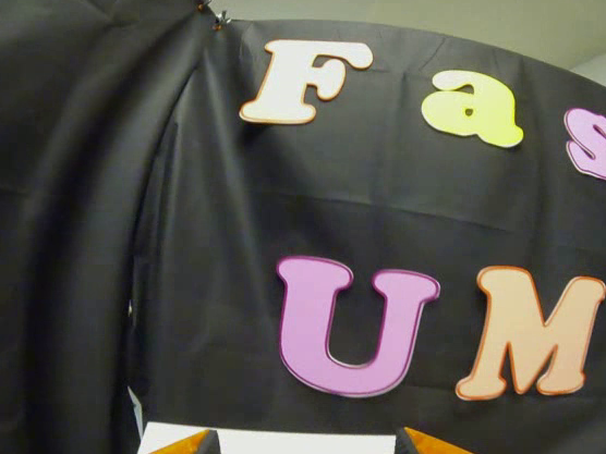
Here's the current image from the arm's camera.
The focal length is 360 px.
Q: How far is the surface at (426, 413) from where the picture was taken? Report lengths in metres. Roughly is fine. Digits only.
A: 0.52
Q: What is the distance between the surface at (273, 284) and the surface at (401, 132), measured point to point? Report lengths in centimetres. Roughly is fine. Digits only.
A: 42
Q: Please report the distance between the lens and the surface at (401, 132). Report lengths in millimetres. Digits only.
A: 655
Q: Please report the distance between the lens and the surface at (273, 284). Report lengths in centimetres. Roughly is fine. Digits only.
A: 62
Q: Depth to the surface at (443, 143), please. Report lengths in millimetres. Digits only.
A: 638
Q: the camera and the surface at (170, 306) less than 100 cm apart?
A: Yes.
